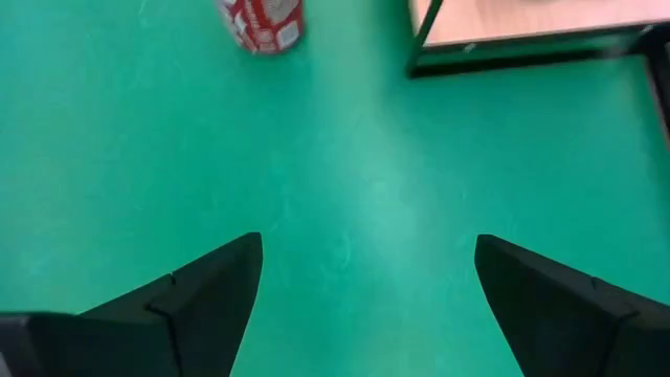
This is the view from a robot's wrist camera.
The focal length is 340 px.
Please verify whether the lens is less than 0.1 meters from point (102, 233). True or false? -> false
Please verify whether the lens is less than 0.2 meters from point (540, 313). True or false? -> true
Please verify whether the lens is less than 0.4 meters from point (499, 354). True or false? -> true
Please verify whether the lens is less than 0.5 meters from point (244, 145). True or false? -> true
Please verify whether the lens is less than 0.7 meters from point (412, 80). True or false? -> true
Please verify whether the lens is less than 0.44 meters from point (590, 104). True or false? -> true
